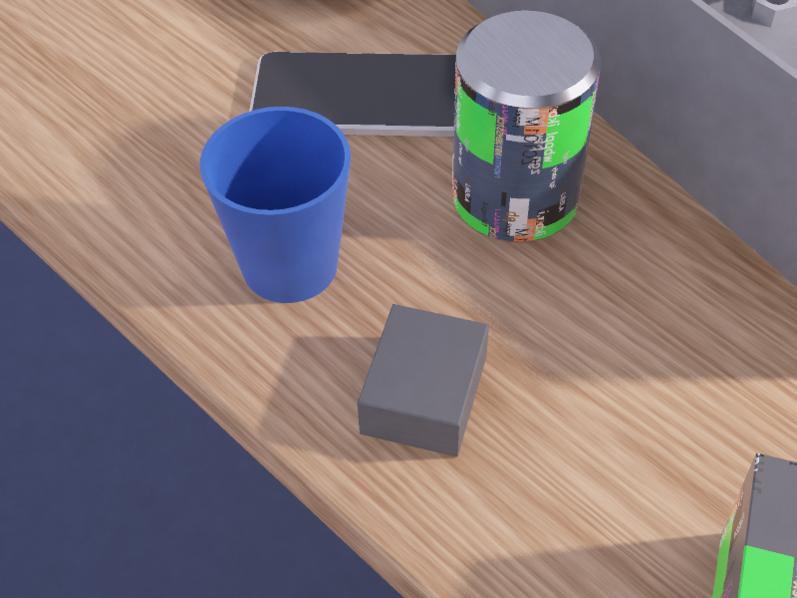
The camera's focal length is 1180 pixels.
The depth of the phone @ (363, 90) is 73.7 cm.
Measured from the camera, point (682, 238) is 66.9 cm away.
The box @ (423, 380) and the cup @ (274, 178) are 15.0 cm apart.
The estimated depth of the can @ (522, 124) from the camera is 59.2 cm.
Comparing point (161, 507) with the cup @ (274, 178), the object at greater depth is point (161, 507).
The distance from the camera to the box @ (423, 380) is 57.6 cm.
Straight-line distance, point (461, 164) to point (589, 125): 7.2 cm.
